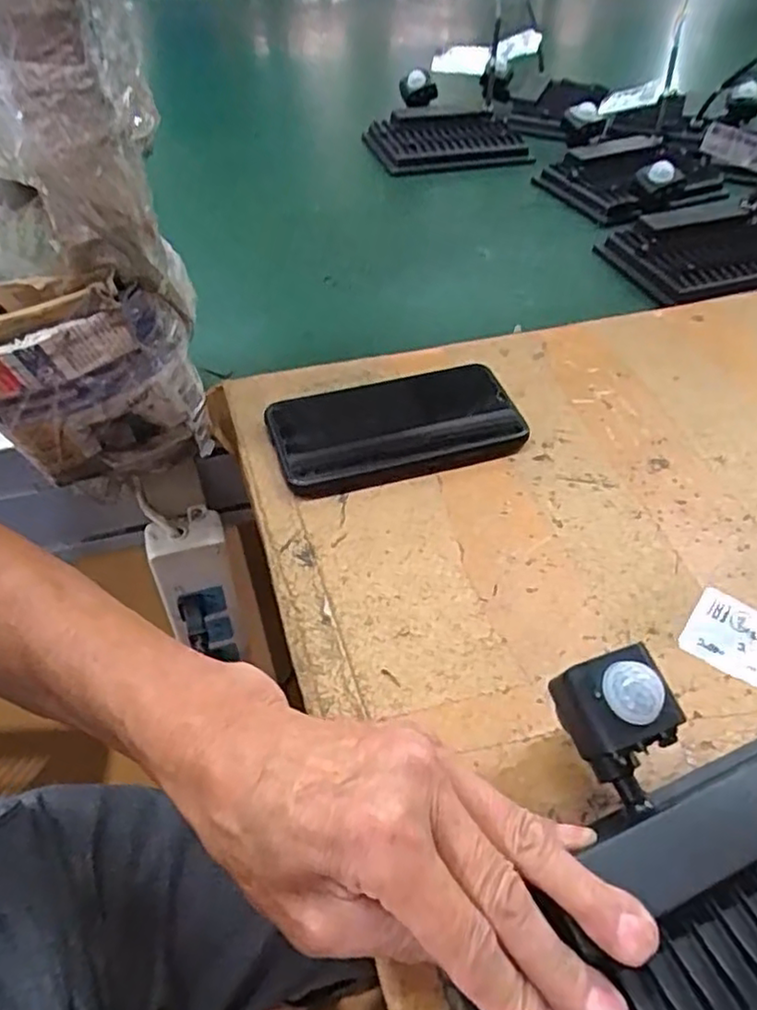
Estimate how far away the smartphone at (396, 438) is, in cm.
42.4
